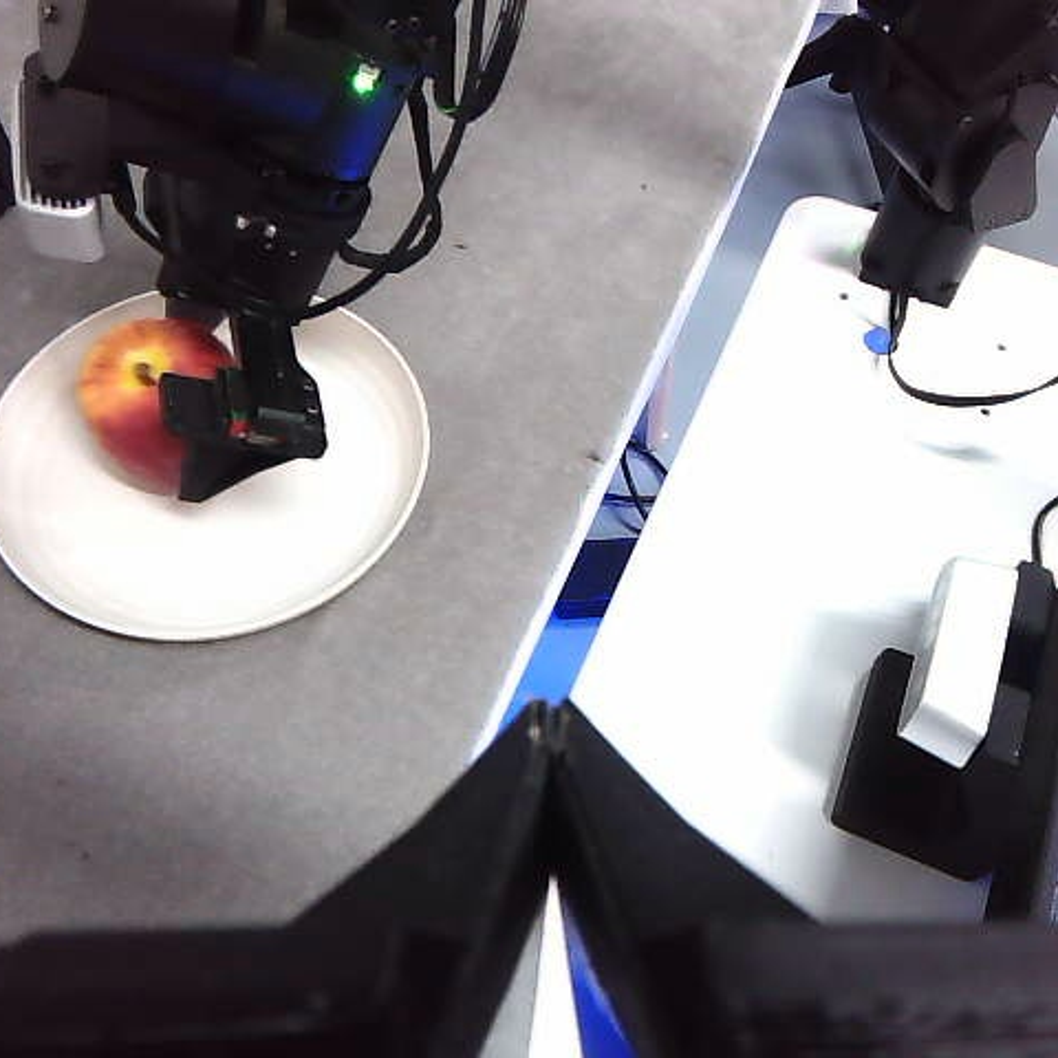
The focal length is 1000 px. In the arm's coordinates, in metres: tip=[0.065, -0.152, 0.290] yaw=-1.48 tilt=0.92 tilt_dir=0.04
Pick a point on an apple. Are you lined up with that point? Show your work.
Apple: at (124, 364)
Where the gripper would land, going straight down: (507, 1015)
Gap right in the image ≈ -0.172 m
Gap up in the image ≈ 0.248 m
Image right, in the arm's axes = (cos(yaw), sin(yaw)) = (cos(-1.48), sin(-1.48)) = (0.091, -0.996)
Image up, in the arm's axes = (-sin(yaw), cos(yaw)) = (0.996, 0.091)
Move = gap right × image right + gap up × image up = -0.172 × (0.091, -0.996) + 0.248 × (0.996, 0.091) = (0.231, 0.194) m
Goal = tip + move = (0.065, -0.152) + (0.231, 0.194) = (0.296, 0.042) m
Length of the move = √(0.231² + 0.194²) = 0.302 m
Lined up (within 0.02 m)? 0.302 ≥ 0.02, so no
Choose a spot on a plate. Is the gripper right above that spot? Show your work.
Plate: at (139, 563)
Where the gripper would land, going straight down: (507, 1015)
Gap right in the image ≈ -0.171 m
Gap up in the image ≈ 0.184 m
Image right, in the arm's axes = (cos(yaw), sin(yaw)) = (cos(-1.48), sin(-1.48)) = (0.091, -0.996)
Image up, in the arm's axes = (-sin(yaw), cos(yaw)) = (0.996, 0.091)
Move = gap right × image right + gap up × image up = -0.171 × (0.091, -0.996) + 0.184 × (0.996, 0.091) = (0.168, 0.187) m
Goal = tip + move = (0.065, -0.152) + (0.168, 0.187) = (0.233, 0.035) m
Length of the move = √(0.168² + 0.187²) = 0.251 m
Lined up (within 0.02 m)? 0.251 ≥ 0.02, so no
